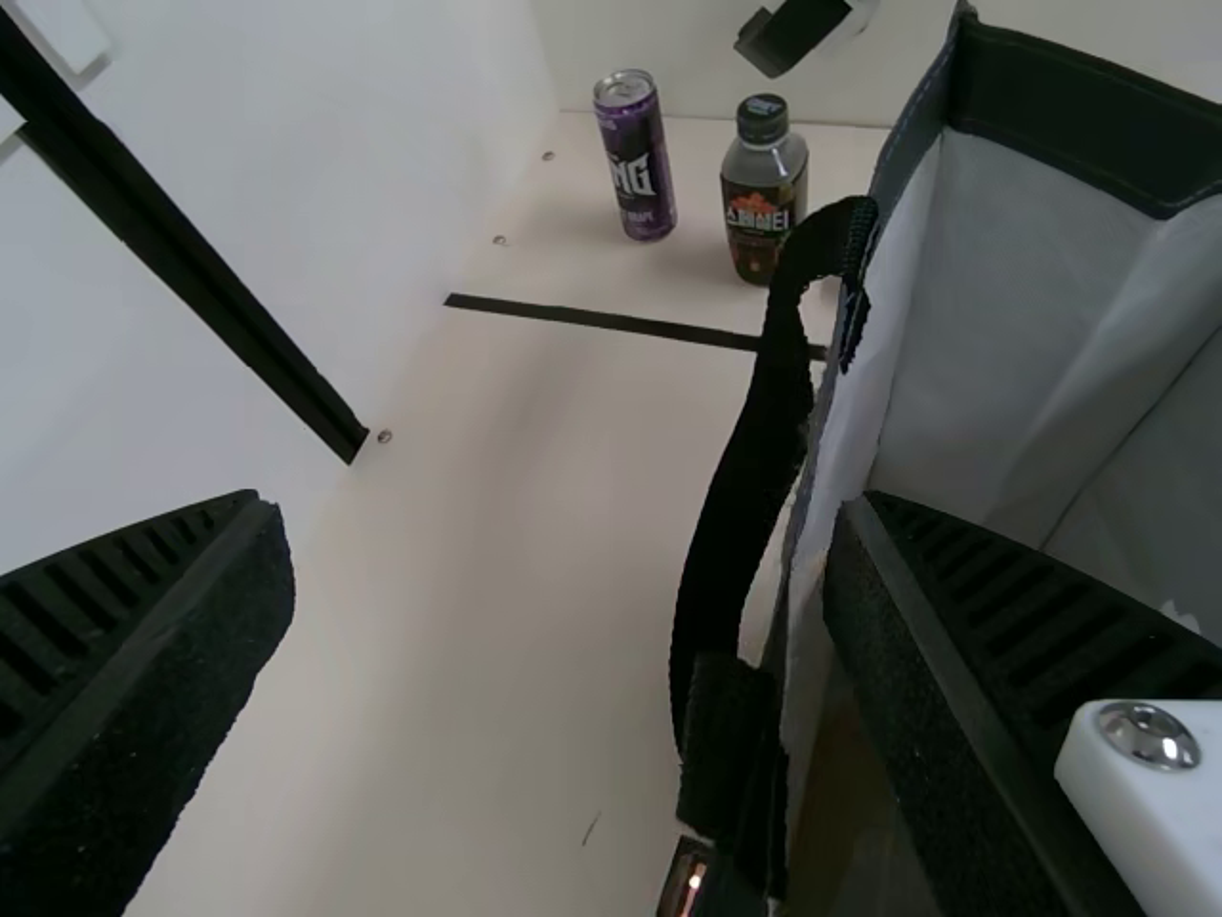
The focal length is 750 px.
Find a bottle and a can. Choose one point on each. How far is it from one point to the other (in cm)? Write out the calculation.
Bottle: pixel (766, 161), depth ≈ 58.4 cm
Can: pixel (625, 96), depth ≈ 63.2 cm
Difference in the image plane ≈ 13.3 cm
Depth difference = 63.2 - 58.4 = 4.8 cm
Straight-line distance = sqrt(difference in the image plane^2 + depth difference^2) = sqrt(13.3^2 + 4.8^2) = 14.1 cm
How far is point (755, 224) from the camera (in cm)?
62.2
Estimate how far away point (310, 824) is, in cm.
52.1
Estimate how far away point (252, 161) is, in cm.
52.2
